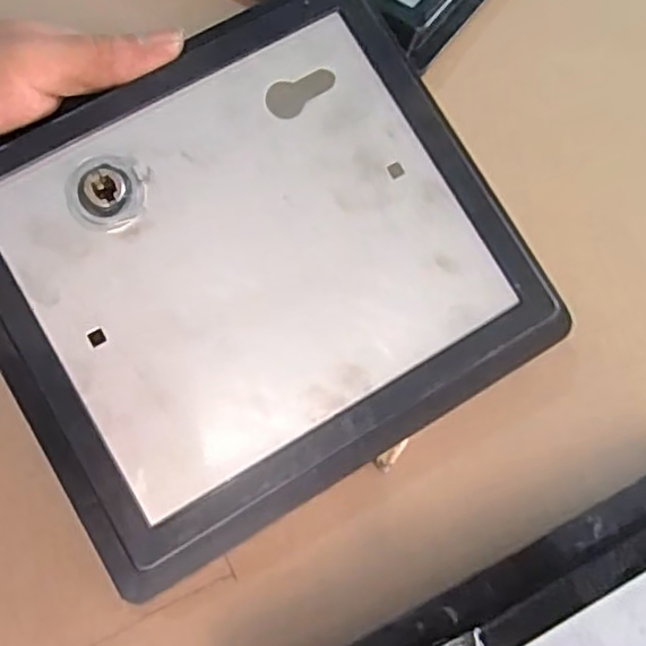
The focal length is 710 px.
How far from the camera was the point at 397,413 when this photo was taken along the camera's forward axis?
29.5 cm

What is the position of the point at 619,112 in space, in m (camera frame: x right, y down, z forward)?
(0.160, -0.116, 0.411)

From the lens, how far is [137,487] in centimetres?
26.4

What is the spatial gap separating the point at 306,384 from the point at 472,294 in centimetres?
7.9

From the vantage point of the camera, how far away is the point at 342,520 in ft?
0.976

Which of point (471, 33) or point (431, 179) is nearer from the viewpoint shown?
point (431, 179)

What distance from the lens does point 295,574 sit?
288 mm

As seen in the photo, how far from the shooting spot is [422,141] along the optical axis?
1.005 ft

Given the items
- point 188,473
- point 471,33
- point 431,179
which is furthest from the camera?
point 471,33

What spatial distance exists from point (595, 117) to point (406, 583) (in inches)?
10.55

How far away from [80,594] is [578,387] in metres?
0.228

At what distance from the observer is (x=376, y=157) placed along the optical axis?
0.300m

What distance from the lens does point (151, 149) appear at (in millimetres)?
276

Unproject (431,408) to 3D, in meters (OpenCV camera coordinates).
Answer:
(0.043, 0.034, 0.301)

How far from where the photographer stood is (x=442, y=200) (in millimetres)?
306

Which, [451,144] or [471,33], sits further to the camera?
[471,33]

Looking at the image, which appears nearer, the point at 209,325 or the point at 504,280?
the point at 209,325

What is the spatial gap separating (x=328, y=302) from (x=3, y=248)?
5.12 inches

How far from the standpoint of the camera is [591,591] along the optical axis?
10.56 inches

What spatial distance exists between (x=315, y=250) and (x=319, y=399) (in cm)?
6.0

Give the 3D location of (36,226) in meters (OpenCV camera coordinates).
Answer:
(-0.112, -0.038, 0.265)

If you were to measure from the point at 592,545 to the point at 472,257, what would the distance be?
116 mm

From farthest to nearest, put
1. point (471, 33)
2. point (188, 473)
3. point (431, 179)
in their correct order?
point (471, 33) > point (431, 179) > point (188, 473)
